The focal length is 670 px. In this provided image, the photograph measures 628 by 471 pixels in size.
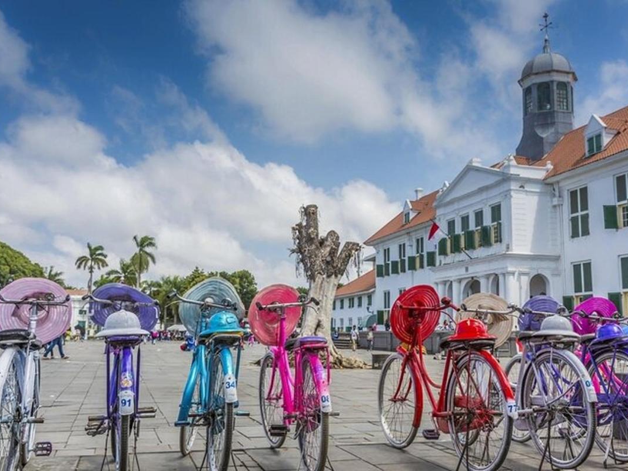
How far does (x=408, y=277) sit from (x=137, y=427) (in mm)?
38600

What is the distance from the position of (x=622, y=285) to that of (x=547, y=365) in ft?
73.5

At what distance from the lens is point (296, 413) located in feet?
17.4

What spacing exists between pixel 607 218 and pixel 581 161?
3478 mm

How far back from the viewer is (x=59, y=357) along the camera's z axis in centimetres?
2384

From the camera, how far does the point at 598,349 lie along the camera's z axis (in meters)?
5.70

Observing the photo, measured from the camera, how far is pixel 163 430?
725 centimetres

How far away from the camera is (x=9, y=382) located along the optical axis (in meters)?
4.62

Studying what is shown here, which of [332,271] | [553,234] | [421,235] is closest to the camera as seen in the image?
[332,271]

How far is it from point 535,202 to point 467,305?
79.5 feet

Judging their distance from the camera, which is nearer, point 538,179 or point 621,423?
point 621,423

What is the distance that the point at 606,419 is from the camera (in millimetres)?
5457

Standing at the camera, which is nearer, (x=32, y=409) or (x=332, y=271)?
(x=32, y=409)

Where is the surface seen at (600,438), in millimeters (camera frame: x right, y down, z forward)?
(2386, 1693, 5593)

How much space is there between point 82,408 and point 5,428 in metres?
4.99

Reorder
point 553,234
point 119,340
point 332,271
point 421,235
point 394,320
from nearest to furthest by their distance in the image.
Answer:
point 119,340 → point 394,320 → point 332,271 → point 553,234 → point 421,235

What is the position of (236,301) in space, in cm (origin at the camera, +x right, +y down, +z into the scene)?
(-70, 60, 615)

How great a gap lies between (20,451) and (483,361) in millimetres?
3550

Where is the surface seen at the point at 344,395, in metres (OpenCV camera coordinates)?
(0.52, 2.70, 11.36)

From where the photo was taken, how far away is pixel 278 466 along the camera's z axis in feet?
18.0

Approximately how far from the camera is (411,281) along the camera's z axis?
1676 inches

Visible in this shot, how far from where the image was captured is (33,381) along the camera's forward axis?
204 inches
